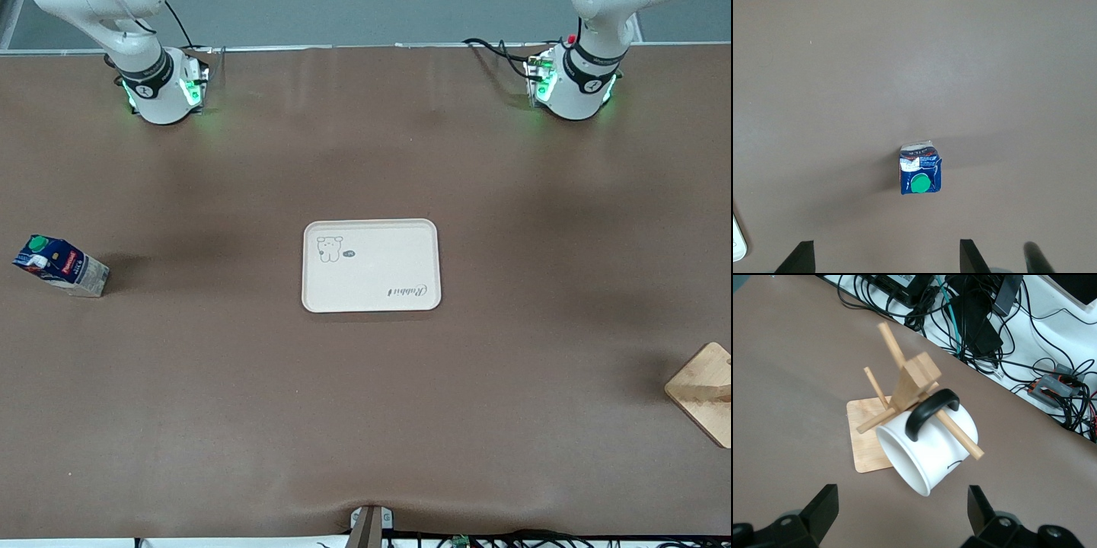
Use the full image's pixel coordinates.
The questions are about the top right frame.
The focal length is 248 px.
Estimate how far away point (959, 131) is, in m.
0.599
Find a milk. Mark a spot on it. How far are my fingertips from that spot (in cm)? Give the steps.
Where the fingertips would meet: pixel (886, 244), depth ~ 16.4 cm
Milk: pixel (919, 169), depth ~ 41.0 cm
Forward = object depth - fingertip depth = 41.0 - 16.4 = 24.6 cm
Right of the fingertips ~ 3.7 cm
Down from the fingertips ~ -3.3 cm
Total distance = sqrt(forward**2 + right**2 + down**2) = sqrt(24.6**2 + 3.7**2 + (-3.3)**2) = 25.1 cm
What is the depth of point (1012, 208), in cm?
63.3
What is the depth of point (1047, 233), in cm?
64.6
